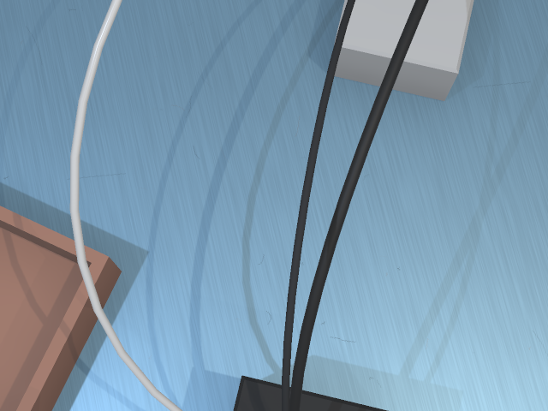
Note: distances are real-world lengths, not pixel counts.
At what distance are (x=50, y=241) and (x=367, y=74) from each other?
0.746ft

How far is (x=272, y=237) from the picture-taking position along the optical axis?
68.9 centimetres

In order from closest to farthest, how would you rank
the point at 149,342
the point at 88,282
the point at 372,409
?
the point at 88,282, the point at 372,409, the point at 149,342

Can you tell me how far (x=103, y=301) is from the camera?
26.38 inches

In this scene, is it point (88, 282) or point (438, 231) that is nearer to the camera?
point (88, 282)

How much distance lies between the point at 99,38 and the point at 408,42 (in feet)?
0.431

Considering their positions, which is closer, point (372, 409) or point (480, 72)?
point (372, 409)

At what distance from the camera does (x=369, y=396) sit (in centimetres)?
66.8

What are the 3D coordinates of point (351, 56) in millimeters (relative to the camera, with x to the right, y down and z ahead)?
(48, -93, 668)

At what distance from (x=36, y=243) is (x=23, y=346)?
0.065 metres

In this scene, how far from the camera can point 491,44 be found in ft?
2.356

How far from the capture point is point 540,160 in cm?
70.1

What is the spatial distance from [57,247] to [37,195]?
0.247 feet

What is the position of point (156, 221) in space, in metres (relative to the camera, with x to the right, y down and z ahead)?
(-0.076, 0.010, 0.691)

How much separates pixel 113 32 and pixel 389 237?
229mm

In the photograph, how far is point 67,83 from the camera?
28.01 inches

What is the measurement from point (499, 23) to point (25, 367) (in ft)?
1.257

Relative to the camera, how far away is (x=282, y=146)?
2.304ft

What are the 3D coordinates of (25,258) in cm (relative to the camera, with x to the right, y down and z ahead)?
(-15.8, 3.4, 68.3)

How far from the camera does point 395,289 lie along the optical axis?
2.238 ft

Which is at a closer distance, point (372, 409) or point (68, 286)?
point (372, 409)

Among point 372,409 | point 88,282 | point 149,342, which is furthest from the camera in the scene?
point 149,342

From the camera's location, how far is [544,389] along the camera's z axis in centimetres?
66.9
